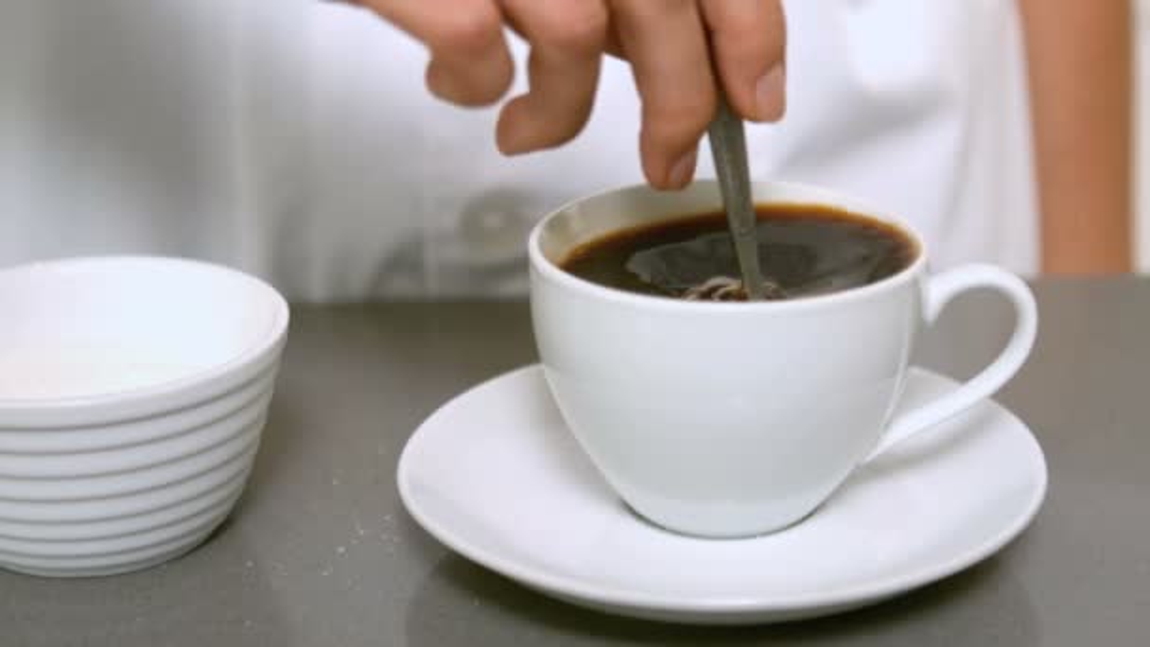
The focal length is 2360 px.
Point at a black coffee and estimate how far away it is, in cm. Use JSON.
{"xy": [715, 265], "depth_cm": 55.2}
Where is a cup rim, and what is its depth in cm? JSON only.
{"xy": [729, 305], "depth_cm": 49.7}
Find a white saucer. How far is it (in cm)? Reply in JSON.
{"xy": [655, 572], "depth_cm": 52.2}
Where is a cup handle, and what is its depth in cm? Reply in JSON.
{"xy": [992, 371], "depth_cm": 55.1}
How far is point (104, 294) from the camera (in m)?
0.585
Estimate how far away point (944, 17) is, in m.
0.726
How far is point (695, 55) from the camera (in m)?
0.514
